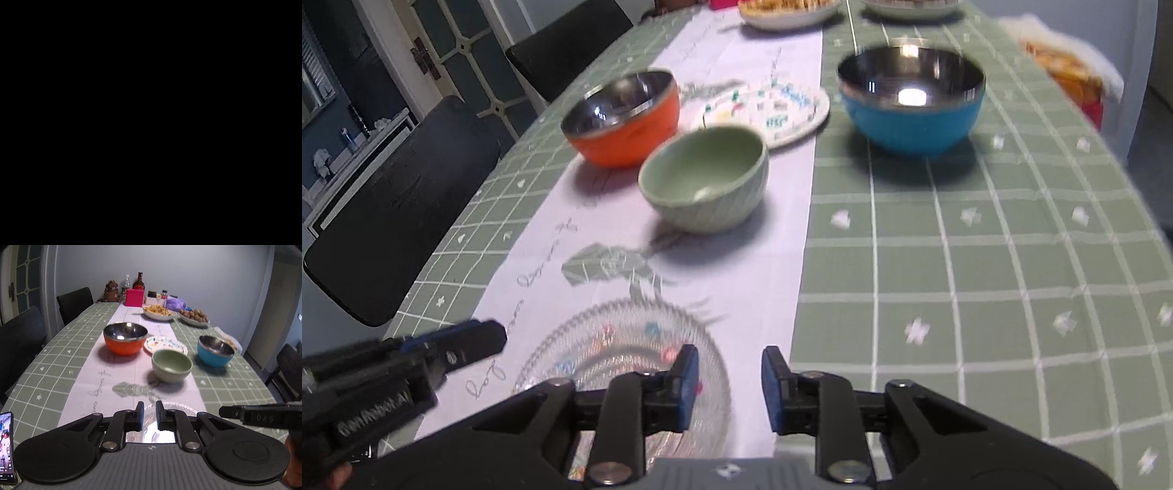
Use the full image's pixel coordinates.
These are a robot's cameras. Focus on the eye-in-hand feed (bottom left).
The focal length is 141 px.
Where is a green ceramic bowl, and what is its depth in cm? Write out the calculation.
Position in the image: (172, 365)
Opposite edges: (152, 366), (193, 366)
Span in pixels = 193 − 152 = 41 px
Real span ≈ 9.7 cm
Distance from the camera = focal length × real span ÷ span in pixels = 141 × 9.7 ÷ 41 = 33.4 cm
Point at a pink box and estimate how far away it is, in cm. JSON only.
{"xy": [134, 297], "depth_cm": 84.1}
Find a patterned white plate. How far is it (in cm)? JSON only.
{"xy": [162, 343], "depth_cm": 49.0}
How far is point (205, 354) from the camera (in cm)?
38.7
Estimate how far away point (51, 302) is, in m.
0.941
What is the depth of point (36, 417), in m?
0.197
